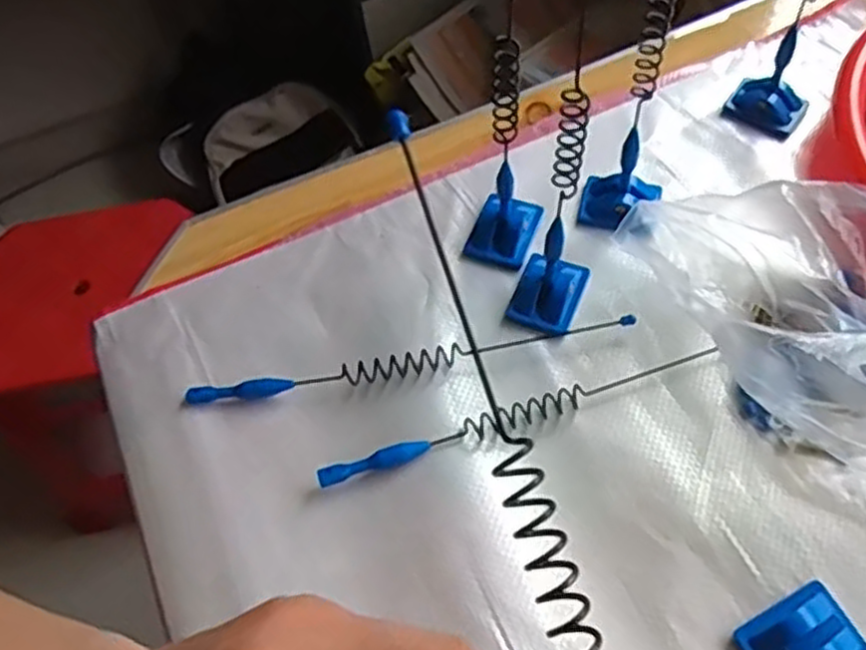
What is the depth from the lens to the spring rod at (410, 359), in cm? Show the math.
Opposite edges: (181, 405), (633, 325)
Physical size parallel to the image plane ≈ 23.2 cm
Size in the image = √((633 − 181)² + (405 − 325)²) = 459 px
Focal length ≈ 750 px
Depth = focal length × physical size ÷ size in the image = 750 × 23.2 ÷ 459 = 37.9 cm
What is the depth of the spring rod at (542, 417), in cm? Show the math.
Opposite edges: (317, 475), (714, 354)
Physical size parallel to the image plane ≈ 20.0 cm
Size in the image = √((714 − 317)² + (475 − 354)²) = 415 px
Depth = focal length × physical size ÷ size in the image = 750 × 20.0 ÷ 415 = 36.1 cm
